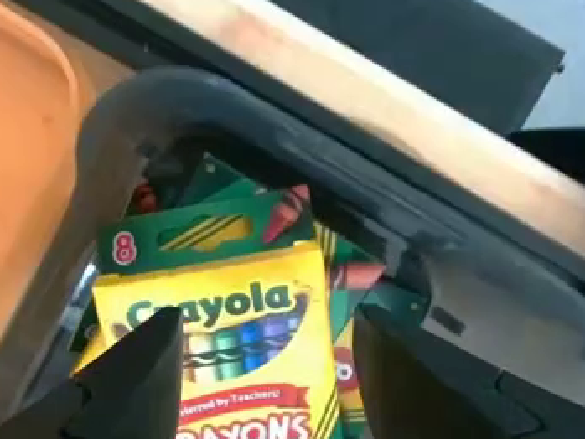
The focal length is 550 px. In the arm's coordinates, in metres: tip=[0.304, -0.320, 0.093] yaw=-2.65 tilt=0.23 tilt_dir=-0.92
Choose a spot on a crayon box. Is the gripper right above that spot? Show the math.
Crayon box: at (220, 257)
Going straight down, the gripper lands at: (271, 284)
Gap right in the image ≈ -0.015 m
Gap up in the image ≈ 0.008 m
Image right, in the arm's axes = (cos(yaw), sin(yaw)) = (cos(-2.65), sin(-2.65)) = (-0.882, -0.472)
Image up, in the arm's axes = (-sin(yaw), cos(yaw)) = (0.472, -0.882)
Move = gap right × image right + gap up × image up = -0.015 × (-0.882, -0.472) + 0.008 × (0.472, -0.882) = (0.017, 0.000) m
Target = tip + move = (0.304, -0.320) + (0.017, 0.000) = (0.321, -0.320) m
Distance to move = √(0.017² + 0.000²) = 0.017 m
Lined up (within 0.02 m)? 0.017 < 0.02, so yes
